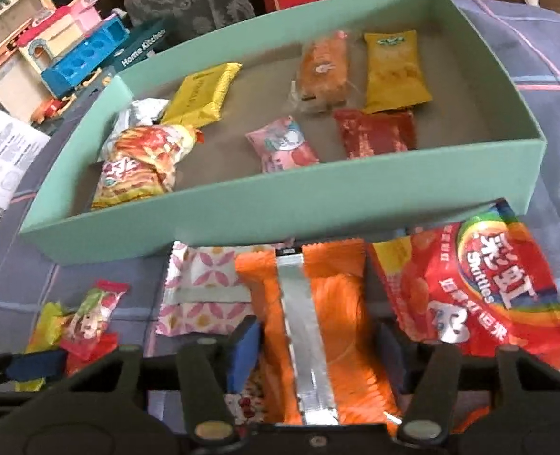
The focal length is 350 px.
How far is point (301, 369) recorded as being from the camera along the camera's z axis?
0.120m

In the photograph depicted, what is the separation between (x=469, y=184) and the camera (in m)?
0.153

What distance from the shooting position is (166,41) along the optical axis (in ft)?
3.460

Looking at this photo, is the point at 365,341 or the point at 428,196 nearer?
the point at 365,341

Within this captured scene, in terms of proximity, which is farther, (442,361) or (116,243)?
(116,243)

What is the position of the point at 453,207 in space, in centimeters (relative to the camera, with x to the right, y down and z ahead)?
(9.0, -1.1, 16.9)

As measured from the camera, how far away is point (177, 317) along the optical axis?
0.657 feet

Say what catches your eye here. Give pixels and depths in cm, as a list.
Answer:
- pink patterned packet (204, 298): 20.0 cm

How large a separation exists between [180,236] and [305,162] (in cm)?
9.4

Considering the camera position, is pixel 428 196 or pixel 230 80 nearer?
pixel 428 196

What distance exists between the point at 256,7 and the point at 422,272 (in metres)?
0.944

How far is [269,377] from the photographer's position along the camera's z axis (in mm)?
125

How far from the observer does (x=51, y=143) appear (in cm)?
50.1

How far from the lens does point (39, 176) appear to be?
0.442 metres

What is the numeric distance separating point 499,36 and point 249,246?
307mm

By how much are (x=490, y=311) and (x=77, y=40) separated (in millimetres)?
1116

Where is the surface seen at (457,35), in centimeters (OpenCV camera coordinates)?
(14.0, -16.0, 23.2)

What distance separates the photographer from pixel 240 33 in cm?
32.9
